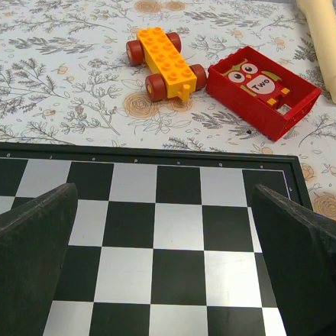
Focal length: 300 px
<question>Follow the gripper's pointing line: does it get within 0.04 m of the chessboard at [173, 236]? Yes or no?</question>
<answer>no</answer>
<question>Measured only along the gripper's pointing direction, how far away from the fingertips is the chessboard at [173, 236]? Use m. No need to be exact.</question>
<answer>0.01 m</answer>
